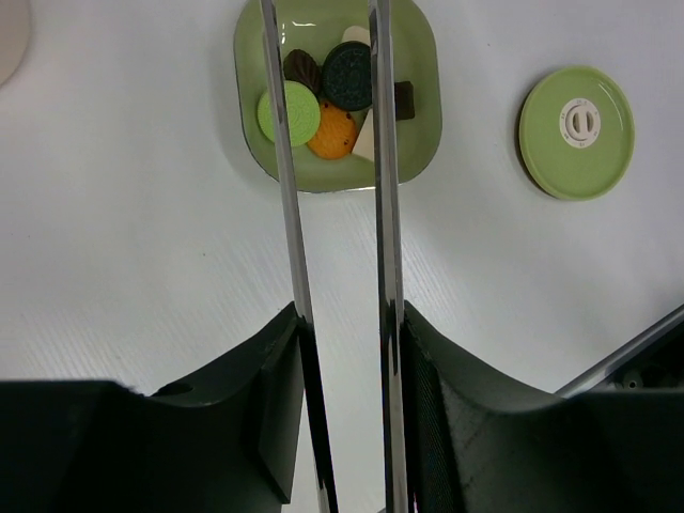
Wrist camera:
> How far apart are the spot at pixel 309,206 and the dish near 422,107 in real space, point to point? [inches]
The distance is about 4.5 inches.
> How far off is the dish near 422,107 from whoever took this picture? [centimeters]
The camera is 31.3 centimeters from the dish near 422,107.
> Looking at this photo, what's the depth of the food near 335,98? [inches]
Roughly 11.7 inches from the viewpoint.
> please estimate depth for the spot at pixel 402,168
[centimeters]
Approximately 30.9 centimeters.
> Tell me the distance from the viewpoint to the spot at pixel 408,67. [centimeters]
About 31.5 centimeters from the camera.
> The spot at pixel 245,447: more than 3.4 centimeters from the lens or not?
yep
